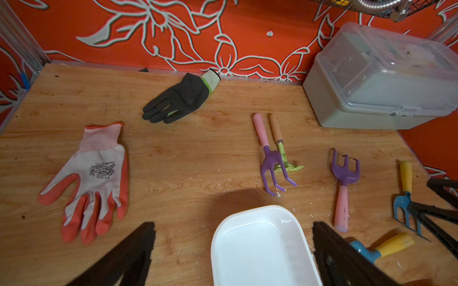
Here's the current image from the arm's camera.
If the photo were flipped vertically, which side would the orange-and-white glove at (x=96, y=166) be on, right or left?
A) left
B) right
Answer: A
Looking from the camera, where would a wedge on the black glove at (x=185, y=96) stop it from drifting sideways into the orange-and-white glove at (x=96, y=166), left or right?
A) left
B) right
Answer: A
